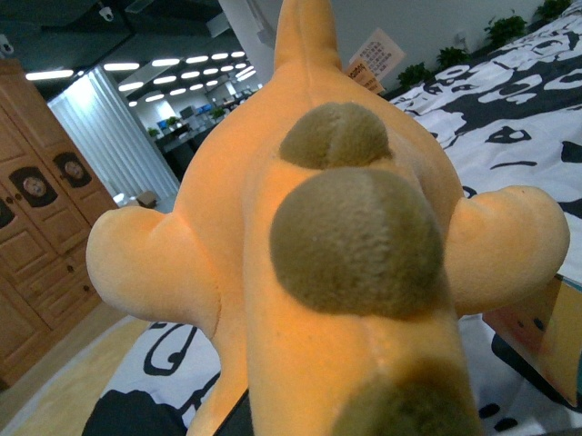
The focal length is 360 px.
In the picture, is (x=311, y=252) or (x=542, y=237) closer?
(x=311, y=252)

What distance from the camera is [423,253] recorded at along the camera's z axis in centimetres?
5.0

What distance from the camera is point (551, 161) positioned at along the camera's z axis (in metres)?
0.462

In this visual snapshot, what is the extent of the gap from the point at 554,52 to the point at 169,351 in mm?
1102

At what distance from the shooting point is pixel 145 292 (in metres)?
0.122

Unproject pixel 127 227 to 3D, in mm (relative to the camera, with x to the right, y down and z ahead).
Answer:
(-58, 2, 129)

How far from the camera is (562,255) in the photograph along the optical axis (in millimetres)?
117

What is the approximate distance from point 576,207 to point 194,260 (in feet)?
1.322

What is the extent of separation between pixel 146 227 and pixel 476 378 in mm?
256

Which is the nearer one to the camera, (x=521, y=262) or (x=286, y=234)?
(x=286, y=234)

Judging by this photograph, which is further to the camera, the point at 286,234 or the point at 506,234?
the point at 506,234

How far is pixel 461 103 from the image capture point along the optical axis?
0.876 metres

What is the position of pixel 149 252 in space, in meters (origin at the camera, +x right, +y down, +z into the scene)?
(-0.049, 0.011, 0.124)

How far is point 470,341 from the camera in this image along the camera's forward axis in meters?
0.287

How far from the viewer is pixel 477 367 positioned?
268 millimetres

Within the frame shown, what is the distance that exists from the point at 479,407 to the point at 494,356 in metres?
0.042

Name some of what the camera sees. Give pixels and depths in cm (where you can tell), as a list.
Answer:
- wooden wardrobe (41, 246)
- paper tag (375, 56)
- orange-yellow plush toy (318, 273): 5.1 cm

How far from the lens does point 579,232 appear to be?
0.324 meters
